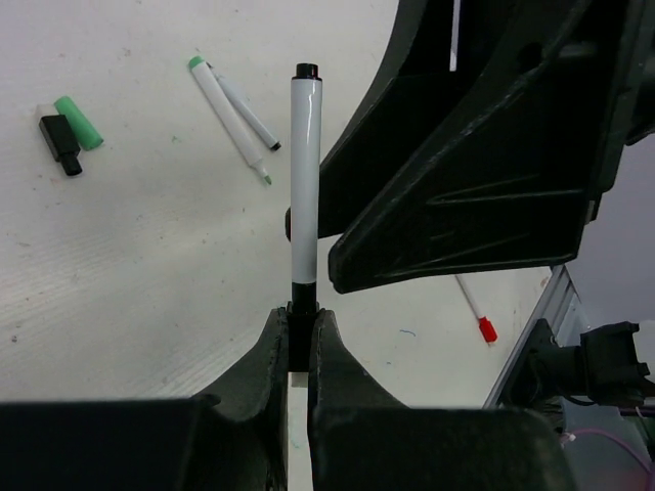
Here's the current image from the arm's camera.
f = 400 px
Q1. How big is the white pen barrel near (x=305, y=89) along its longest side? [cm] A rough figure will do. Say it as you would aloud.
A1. Seven centimetres

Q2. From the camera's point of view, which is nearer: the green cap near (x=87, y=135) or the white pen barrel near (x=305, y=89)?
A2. The white pen barrel

